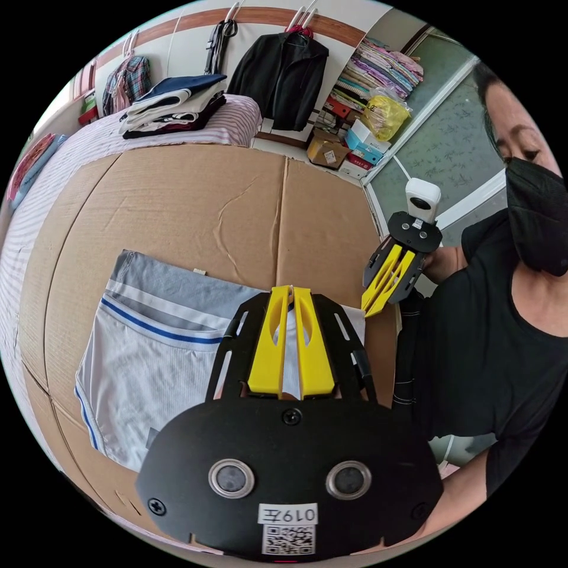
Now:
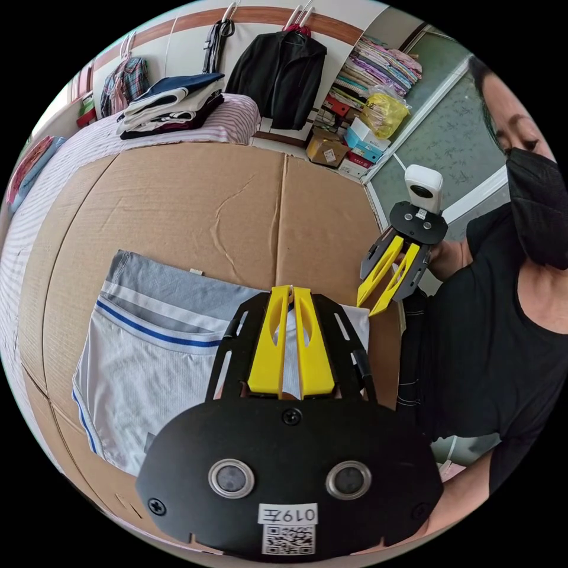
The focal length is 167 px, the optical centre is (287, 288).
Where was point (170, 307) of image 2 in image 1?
[174, 306]
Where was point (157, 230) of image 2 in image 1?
[161, 230]
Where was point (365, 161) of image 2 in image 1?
[365, 163]
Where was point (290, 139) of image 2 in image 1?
[290, 140]
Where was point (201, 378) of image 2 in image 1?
[204, 374]
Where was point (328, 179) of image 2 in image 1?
[328, 182]
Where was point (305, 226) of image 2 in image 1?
[305, 229]
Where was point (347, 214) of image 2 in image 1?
[346, 217]
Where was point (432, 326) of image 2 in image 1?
[428, 327]
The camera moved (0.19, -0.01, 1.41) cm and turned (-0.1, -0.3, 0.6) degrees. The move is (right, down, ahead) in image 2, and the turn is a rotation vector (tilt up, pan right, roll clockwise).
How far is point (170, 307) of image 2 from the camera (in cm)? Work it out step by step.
Match in image 1: (174, 306)
Lens distortion: too large to triangulate
Depth ~ 25.6 cm
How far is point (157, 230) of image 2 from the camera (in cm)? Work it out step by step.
Match in image 1: (161, 230)
Lens distortion: too large to triangulate
Depth ~ 30.1 cm
